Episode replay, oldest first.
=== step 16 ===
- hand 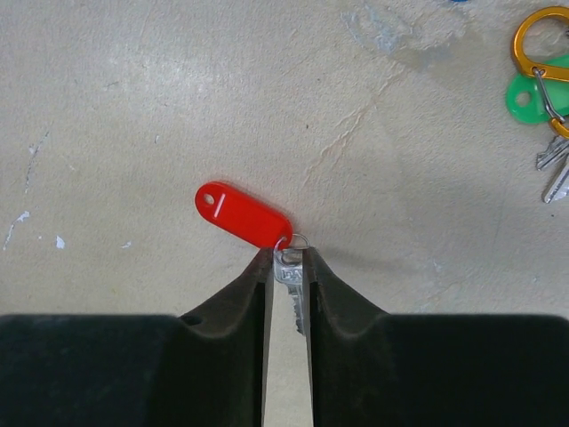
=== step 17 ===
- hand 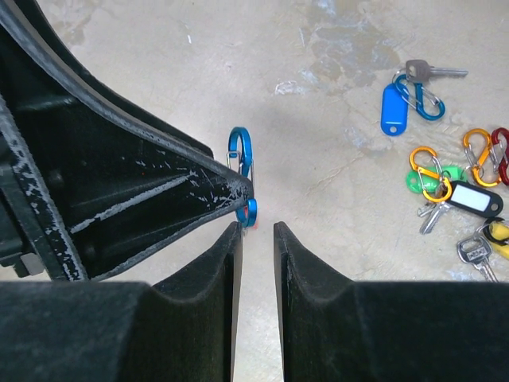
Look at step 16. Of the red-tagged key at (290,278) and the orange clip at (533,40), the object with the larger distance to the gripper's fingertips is the orange clip.
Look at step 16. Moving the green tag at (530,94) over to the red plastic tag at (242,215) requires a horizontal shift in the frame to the left.
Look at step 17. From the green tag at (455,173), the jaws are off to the left as seen in the photo.
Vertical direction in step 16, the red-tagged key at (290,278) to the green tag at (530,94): up.
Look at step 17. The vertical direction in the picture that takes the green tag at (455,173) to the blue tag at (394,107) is up.
